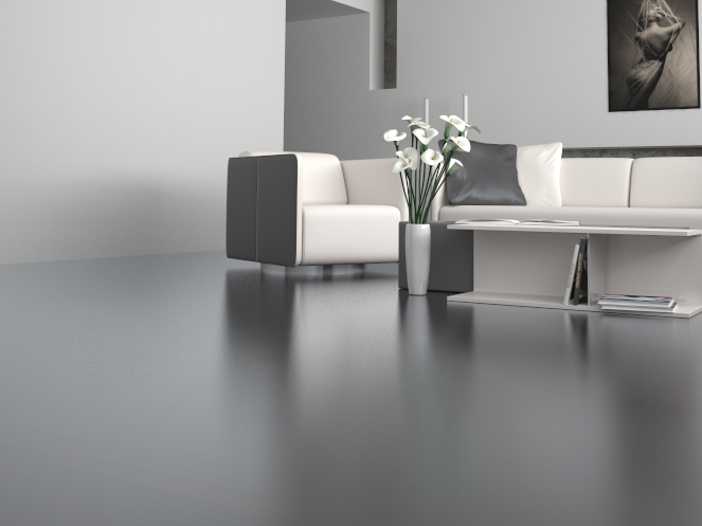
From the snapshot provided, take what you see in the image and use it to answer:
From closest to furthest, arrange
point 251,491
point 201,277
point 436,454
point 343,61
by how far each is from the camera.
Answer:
1. point 251,491
2. point 436,454
3. point 201,277
4. point 343,61

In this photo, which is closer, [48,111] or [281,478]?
[281,478]

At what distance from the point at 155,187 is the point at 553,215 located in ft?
9.36

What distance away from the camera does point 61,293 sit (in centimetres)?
407

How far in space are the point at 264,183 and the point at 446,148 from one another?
153 cm

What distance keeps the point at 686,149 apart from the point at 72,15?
5034 mm

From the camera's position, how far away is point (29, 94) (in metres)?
5.72

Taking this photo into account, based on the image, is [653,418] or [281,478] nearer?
[281,478]

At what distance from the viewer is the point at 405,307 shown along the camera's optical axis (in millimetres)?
3730

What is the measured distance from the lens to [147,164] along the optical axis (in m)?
6.63

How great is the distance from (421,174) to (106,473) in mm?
7490

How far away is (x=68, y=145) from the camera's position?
6014 millimetres

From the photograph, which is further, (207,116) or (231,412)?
(207,116)

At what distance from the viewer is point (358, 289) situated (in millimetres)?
4416

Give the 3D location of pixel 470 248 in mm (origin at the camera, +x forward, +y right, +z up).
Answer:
(4266, 541, 70)

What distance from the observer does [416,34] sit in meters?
8.77

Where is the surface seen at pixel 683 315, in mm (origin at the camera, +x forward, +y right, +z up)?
(3508, 1219, -188)

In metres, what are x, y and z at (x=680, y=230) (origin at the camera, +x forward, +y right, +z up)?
(3.64, 1.27, 0.13)

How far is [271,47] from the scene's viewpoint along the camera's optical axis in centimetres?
774

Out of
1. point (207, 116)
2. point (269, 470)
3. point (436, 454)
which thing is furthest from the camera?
point (207, 116)

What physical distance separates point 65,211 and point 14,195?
41 cm

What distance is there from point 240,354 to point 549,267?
1.85 meters

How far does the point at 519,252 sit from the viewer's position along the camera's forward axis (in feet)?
13.5
